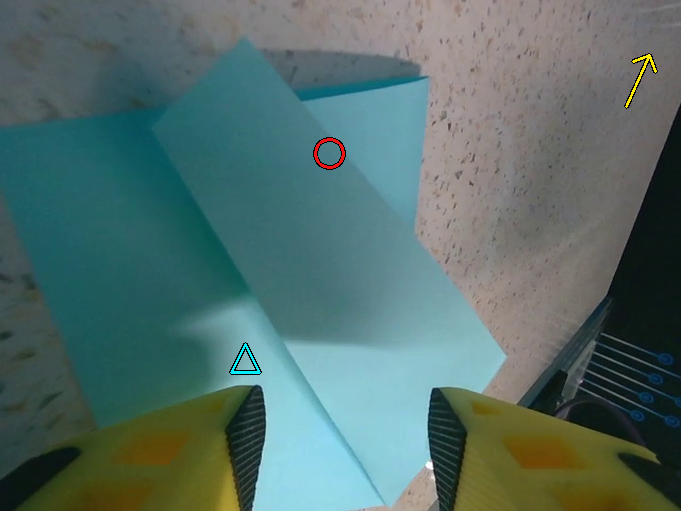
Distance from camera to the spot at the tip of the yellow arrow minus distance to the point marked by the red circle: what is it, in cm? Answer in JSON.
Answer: {"answer_cm": 20.8}
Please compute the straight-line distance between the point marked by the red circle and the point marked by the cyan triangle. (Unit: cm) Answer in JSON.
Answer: {"answer_cm": 5.4}
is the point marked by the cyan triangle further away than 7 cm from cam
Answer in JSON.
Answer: {"answer": true}
